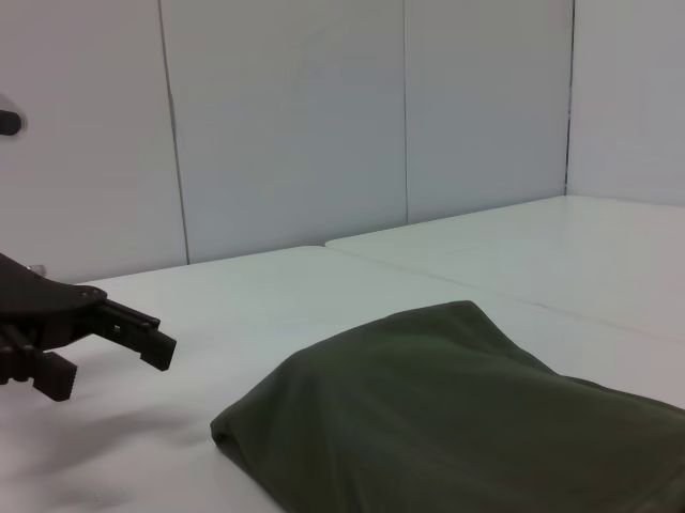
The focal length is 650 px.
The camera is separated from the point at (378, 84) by 39.6 inches.
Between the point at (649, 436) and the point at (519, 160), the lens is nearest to the point at (649, 436).
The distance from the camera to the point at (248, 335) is 23.7 inches.
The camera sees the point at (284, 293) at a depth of 28.7 inches.
